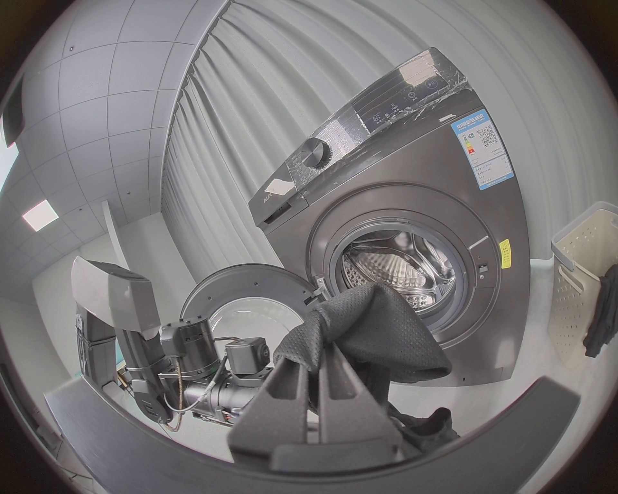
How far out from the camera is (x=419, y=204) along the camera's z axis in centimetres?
25.3

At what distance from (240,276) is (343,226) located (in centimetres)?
28.1

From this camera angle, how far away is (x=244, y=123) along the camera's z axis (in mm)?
986

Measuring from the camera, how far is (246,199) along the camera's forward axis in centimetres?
127.1

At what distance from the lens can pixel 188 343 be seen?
133 mm

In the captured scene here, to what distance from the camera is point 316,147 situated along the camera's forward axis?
291 mm

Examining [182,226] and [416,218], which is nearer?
[416,218]

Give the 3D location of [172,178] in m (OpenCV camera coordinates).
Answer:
(-2.267, -1.137, 2.173)

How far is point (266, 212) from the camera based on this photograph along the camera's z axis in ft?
1.496

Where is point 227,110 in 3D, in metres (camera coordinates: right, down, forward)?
(-0.652, -1.084, 1.010)

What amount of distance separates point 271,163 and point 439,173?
3.323 ft

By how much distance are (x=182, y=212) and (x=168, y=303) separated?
2139mm

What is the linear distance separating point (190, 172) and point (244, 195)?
114.5 cm

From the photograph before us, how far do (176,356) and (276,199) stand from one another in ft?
1.239

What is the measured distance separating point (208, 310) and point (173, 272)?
4025 mm

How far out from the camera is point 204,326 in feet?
0.521

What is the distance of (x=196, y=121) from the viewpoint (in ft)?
4.144

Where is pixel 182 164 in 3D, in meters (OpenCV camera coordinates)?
(-1.694, -1.107, 1.755)

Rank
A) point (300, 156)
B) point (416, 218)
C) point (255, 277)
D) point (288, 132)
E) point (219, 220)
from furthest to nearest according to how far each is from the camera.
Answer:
point (219, 220), point (288, 132), point (255, 277), point (300, 156), point (416, 218)

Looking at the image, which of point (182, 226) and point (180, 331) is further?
point (182, 226)

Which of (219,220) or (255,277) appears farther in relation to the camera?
(219,220)

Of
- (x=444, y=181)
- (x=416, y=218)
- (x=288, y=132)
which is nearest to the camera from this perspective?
(x=444, y=181)

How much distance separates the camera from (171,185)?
2.292 meters
